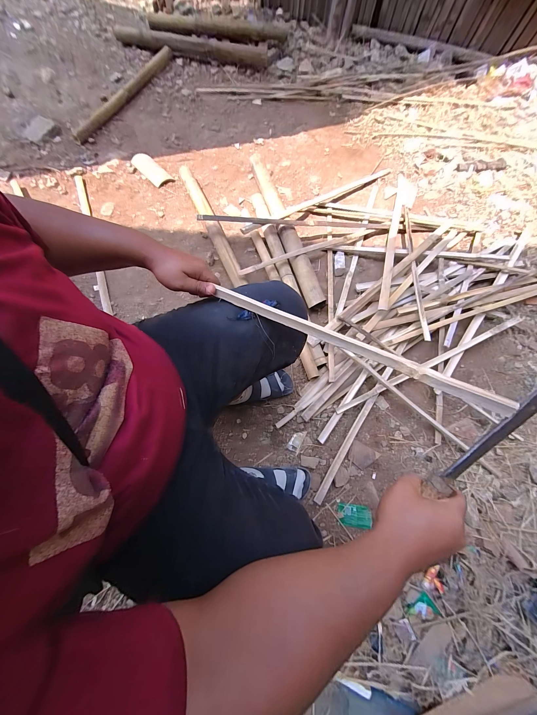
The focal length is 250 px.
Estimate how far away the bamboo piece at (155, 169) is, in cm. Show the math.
Edges: (134, 155), (166, 183)
Actual span ≈ 18.7 cm
Span in pixels = √((166 - 134)² + (183 - 155)²) = 43 px
Distance from the camera = focal length · actual span / span in pixels = 250 · 18.7 / 43 = 108.7 cm
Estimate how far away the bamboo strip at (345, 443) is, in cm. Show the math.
Edges: (371, 397), (316, 504)
Actual span ≈ 36.0 cm
Span in pixels = √((371 - 316)² + (504 - 397)²) = 120 px
Distance from the camera = focal length · actual span / span in pixels = 250 · 36.0 / 120 = 75.0 cm
